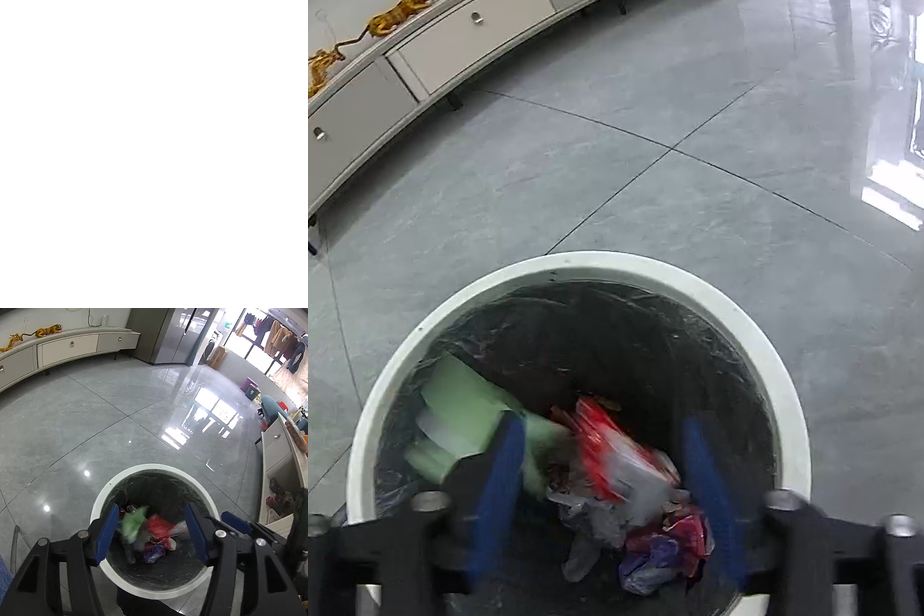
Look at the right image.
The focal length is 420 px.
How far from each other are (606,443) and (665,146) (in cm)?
67.7

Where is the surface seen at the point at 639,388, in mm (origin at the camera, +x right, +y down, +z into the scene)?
(19, 63, 319)

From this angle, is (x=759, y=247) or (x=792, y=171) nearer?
(x=759, y=247)

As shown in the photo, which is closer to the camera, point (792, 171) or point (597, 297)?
point (597, 297)

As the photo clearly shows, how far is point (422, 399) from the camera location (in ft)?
0.838

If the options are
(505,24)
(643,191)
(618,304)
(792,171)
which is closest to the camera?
(618,304)

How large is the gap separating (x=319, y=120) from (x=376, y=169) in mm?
392

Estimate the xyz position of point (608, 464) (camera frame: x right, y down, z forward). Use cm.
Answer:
(-0.5, 11.3, 28.5)

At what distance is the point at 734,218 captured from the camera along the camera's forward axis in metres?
0.644

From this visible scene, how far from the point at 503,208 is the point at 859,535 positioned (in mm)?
891

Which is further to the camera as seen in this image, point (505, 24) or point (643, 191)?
point (505, 24)

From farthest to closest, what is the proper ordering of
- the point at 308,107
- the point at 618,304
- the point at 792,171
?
the point at 308,107 > the point at 792,171 > the point at 618,304

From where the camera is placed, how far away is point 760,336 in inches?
7.69

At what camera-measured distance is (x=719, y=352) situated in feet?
0.693

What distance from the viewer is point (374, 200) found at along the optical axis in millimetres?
1186

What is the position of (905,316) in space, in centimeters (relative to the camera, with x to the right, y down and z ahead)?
(38.9, 0.9, 46.0)

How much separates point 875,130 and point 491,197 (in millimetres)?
848

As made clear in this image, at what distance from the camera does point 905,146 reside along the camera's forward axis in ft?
1.999

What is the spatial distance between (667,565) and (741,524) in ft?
0.831

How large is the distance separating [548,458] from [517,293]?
0.455 feet

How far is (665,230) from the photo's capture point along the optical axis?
676 mm

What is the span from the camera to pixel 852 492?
37.7 cm

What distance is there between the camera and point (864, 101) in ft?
2.319
